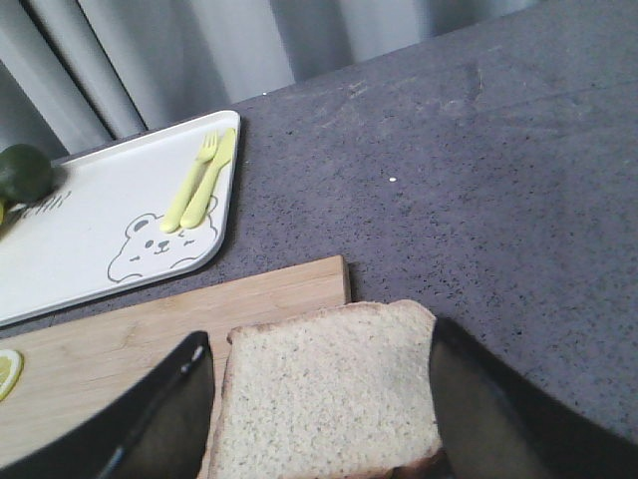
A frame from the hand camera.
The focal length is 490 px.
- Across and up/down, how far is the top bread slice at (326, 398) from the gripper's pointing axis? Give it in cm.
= right by 0.2, then down by 11.3
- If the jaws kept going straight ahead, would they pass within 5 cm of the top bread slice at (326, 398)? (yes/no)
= no
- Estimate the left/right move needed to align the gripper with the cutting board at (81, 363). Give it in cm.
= left by 18.3
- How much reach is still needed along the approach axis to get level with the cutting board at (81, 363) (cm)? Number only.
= 21.7
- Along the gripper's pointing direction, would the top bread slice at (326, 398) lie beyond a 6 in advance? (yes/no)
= no
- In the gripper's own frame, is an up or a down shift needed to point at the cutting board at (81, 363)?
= down
